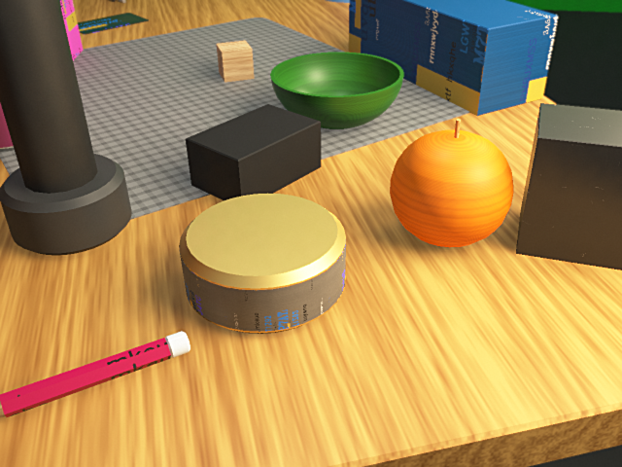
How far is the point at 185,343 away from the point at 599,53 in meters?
2.982

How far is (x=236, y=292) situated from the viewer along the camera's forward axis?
0.976ft

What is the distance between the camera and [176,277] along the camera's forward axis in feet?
1.164

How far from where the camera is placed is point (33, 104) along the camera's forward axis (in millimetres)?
335

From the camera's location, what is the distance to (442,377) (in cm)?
28.8

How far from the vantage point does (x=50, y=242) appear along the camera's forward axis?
36.4cm

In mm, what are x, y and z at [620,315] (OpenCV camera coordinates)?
(154, 41, 321)

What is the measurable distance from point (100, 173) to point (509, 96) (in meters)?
0.341

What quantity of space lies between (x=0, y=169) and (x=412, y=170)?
12.03 inches

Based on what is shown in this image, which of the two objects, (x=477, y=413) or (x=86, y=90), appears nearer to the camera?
(x=477, y=413)

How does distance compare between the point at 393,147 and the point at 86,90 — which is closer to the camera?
the point at 393,147

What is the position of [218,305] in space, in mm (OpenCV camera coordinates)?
(-44, 34, 307)

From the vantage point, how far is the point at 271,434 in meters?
0.264

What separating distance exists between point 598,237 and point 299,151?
19.3cm

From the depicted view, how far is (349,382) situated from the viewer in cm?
28.7

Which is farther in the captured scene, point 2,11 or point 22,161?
point 22,161

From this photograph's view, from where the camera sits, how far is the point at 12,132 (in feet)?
1.146
